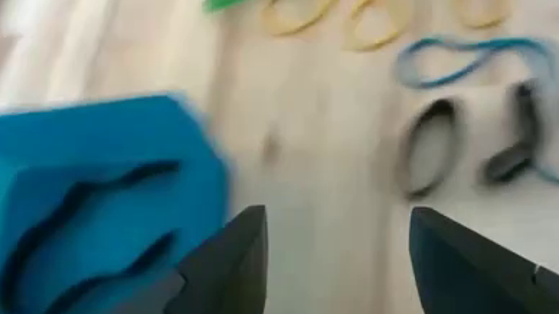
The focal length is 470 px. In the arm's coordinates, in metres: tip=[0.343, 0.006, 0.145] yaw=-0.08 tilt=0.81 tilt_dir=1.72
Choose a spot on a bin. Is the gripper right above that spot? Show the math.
Bin: pixel (7, 228)
Where the gripper would land: (384, 297)
Gap right in the picture ≈ -0.243 m
Gap up in the picture ≈ 0.051 m
Picture right, in the arm's axes = (cos(yaw), sin(yaw)) = (cos(-0.08), sin(-0.08)) = (0.997, -0.080)
Picture up, in the arm's axes = (-sin(yaw), cos(yaw)) = (0.080, 0.997)
Move = gap right · picture right + gap up · picture up = -0.243 · (0.997, -0.080) + 0.051 · (0.080, 0.997) = (-0.238, 0.070) m
New position = tip + move = (0.343, 0.006) + (-0.238, 0.070) = (0.105, 0.076) m
Distance to move = √((-0.238)² + 0.070²) = 0.248 m
Lined up (within 0.02 m)? 0.248 ≥ 0.02, so no
